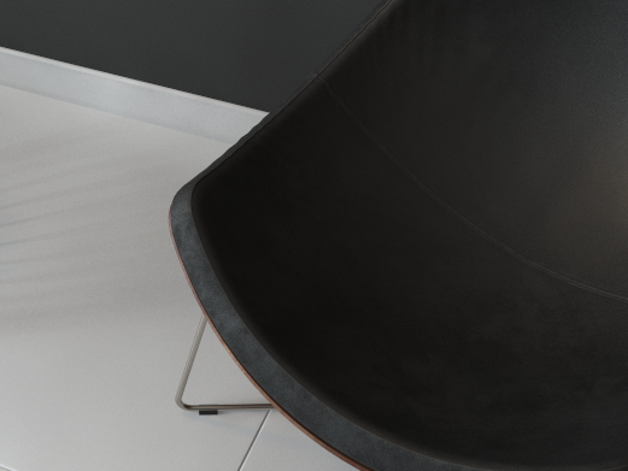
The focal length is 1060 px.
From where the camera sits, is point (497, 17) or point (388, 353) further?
point (497, 17)

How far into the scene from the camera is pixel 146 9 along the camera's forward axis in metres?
2.07

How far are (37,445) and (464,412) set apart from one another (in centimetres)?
71

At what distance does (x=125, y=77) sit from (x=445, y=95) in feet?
2.74

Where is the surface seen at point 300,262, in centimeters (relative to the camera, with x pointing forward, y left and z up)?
(149, 2, -4)

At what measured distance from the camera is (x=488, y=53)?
1624 mm

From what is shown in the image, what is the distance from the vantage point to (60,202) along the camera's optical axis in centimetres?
207

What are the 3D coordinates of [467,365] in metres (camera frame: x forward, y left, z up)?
(1.44, -0.20, -0.17)

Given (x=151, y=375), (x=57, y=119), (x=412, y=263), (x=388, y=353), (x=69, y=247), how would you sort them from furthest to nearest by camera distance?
(x=57, y=119), (x=69, y=247), (x=151, y=375), (x=412, y=263), (x=388, y=353)

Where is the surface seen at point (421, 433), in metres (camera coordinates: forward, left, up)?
(1.26, -0.12, -0.23)

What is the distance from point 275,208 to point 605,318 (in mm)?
472

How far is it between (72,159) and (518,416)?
1.18m

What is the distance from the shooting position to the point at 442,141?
5.35 feet

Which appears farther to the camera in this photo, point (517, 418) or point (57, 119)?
point (57, 119)

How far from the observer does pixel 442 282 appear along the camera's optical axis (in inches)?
61.0

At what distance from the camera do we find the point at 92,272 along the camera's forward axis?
6.35 feet

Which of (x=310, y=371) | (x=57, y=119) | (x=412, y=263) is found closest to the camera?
(x=310, y=371)

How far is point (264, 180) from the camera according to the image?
1.52 metres

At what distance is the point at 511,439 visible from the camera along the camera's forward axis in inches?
50.0

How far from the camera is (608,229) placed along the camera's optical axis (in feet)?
5.05

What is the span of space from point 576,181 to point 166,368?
0.73 meters

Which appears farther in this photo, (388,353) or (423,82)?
(423,82)

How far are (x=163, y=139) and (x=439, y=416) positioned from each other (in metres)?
1.10
